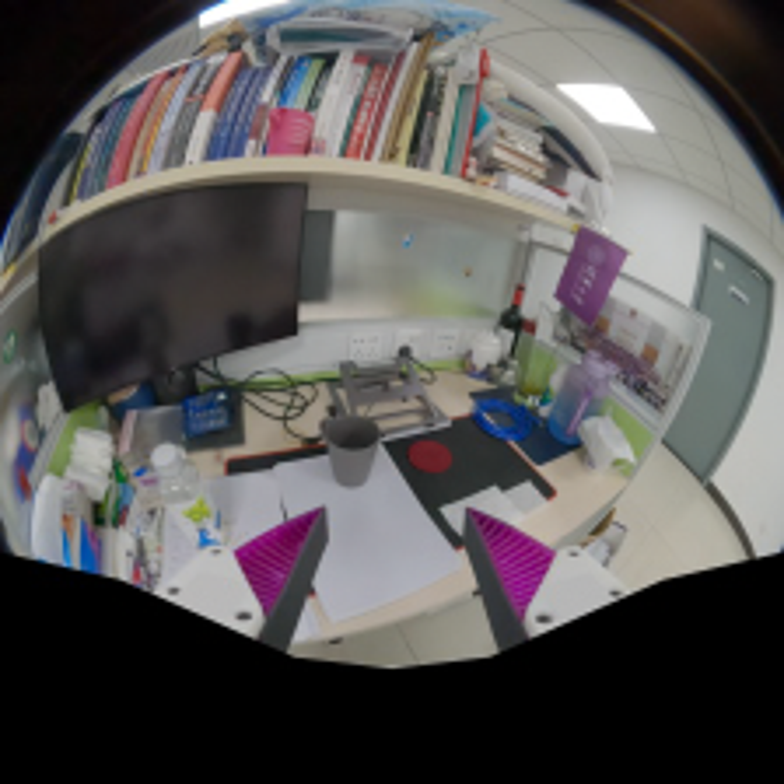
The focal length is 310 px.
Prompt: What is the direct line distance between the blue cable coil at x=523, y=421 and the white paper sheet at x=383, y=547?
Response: 48.1 cm

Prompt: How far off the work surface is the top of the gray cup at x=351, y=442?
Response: 10.7 cm

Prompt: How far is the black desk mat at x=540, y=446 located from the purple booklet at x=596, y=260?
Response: 43.5 cm

